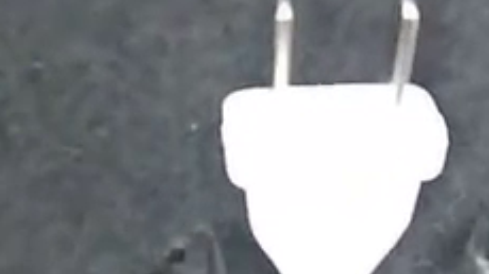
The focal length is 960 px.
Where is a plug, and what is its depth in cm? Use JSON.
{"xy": [332, 162], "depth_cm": 11.1}
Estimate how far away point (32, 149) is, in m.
0.116
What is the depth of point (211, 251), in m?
0.120
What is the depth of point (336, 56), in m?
0.112
